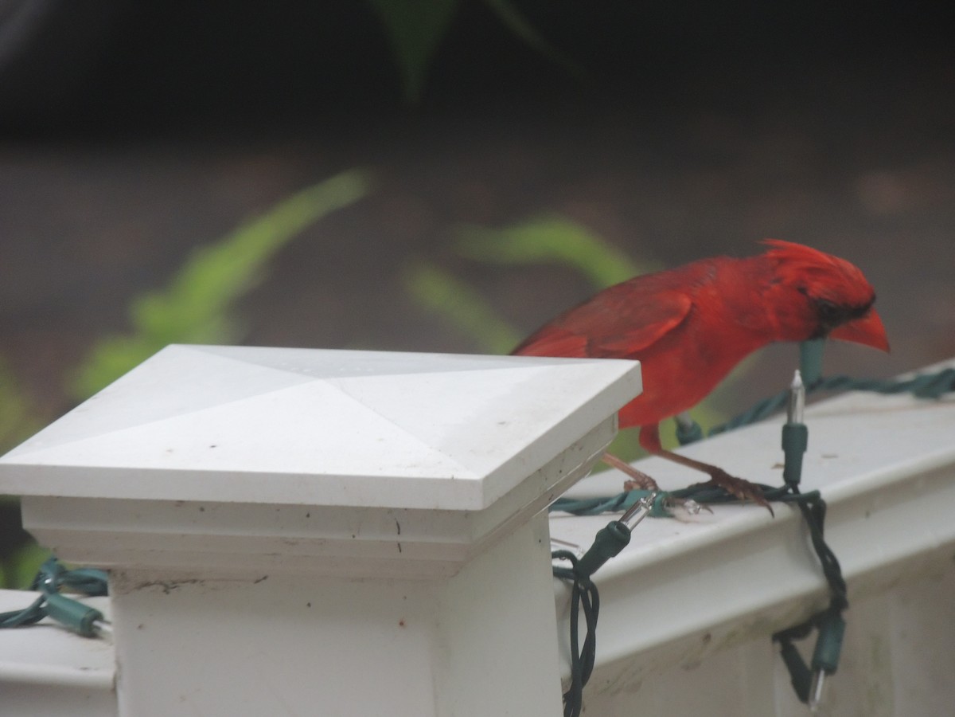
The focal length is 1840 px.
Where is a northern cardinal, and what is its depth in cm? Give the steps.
Location: (710, 331)
Edge pixels: (517, 354), (867, 282)
Size in pixels = √((867 - 517)² + (354 - 282)²) = 357 px
True size ≈ 13.0 cm
Distance from the camera = focal length · true size / size in pixels = 1840 · 13.0 / 357 = 67.0 cm
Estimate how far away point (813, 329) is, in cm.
66.9
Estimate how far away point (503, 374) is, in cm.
45.0
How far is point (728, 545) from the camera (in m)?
0.542
